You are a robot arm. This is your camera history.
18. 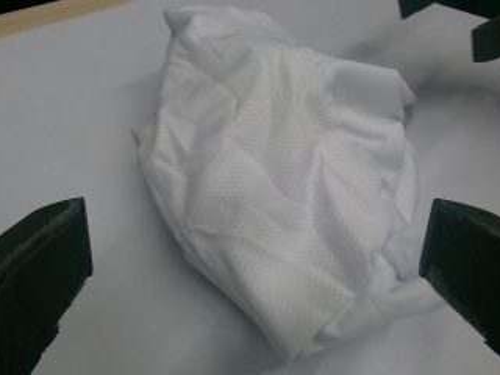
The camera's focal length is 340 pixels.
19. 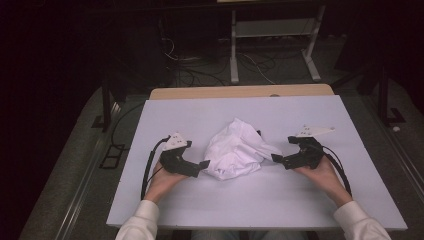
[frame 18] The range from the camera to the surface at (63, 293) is 0.071 meters.
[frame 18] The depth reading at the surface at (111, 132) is 0.226 meters.
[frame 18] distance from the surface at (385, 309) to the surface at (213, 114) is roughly 0.117 meters
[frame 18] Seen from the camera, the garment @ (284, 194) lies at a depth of 0.159 meters.
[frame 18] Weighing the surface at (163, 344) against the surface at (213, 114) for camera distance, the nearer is the surface at (163, 344).
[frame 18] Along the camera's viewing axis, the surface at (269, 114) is 0.170 meters out.
